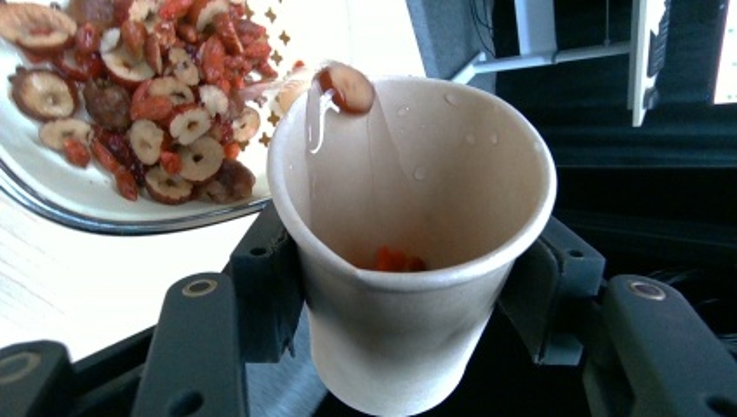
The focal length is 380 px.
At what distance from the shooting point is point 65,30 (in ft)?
0.37

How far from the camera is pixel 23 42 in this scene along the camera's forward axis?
108mm

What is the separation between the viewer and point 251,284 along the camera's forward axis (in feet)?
0.24

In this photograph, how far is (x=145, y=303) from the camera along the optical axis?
24.5 cm

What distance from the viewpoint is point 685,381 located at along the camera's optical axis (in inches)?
1.90

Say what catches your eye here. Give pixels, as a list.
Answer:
- paper cup (418,252)

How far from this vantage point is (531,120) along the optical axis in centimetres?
203.9

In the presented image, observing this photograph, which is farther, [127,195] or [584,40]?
[584,40]

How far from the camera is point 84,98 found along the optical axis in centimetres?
12.2

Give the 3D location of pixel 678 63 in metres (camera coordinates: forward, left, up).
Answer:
(1.491, -1.236, 0.576)

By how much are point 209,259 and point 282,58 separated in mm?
162

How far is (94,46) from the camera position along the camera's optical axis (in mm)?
118

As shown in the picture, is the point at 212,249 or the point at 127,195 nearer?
the point at 127,195

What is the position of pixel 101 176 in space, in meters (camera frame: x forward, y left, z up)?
(0.130, 0.092, 0.011)

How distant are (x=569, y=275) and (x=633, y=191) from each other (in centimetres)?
128.1

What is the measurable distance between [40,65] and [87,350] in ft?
0.59

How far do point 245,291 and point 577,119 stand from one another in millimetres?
2155

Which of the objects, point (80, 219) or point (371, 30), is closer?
point (80, 219)
